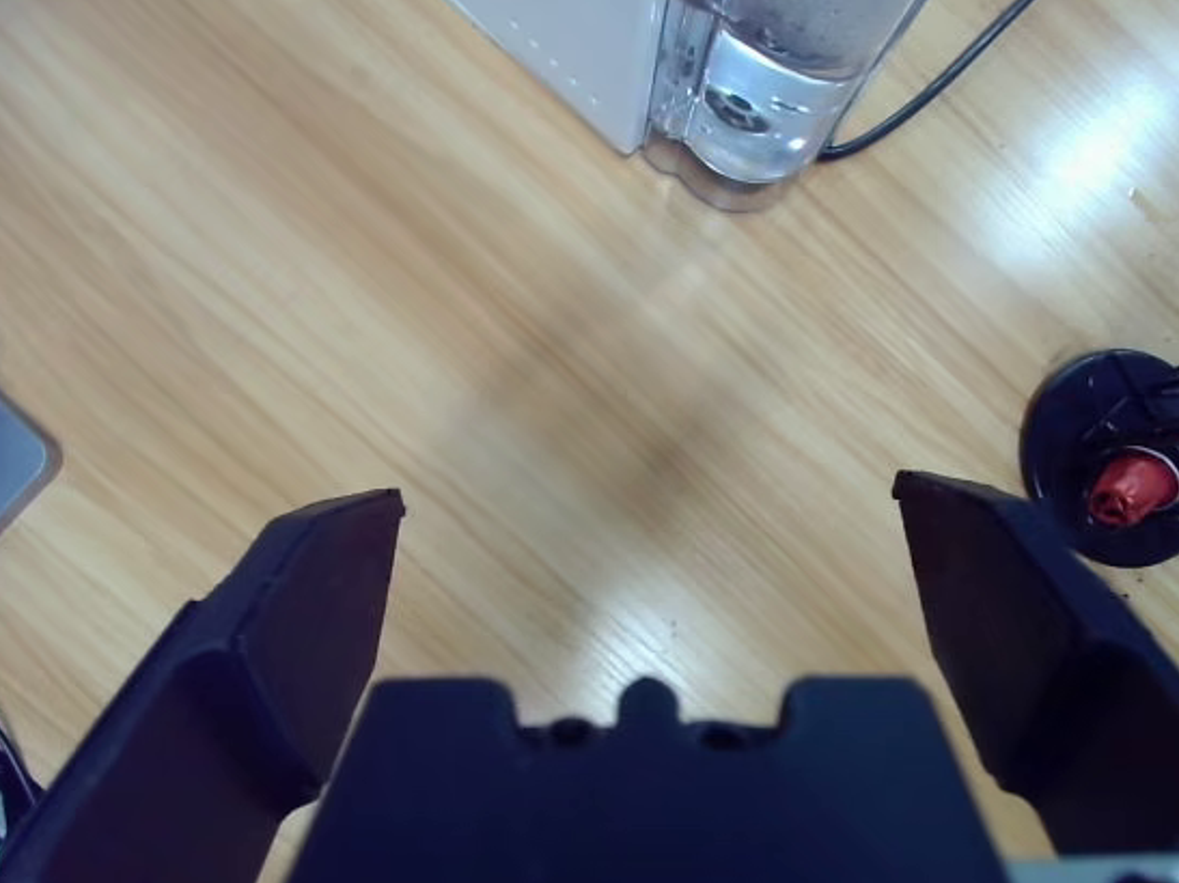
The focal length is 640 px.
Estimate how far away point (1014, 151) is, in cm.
33.0
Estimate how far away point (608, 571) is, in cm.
29.4
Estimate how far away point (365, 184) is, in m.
0.291
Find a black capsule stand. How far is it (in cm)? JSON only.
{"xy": [1117, 401], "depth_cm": 31.6}
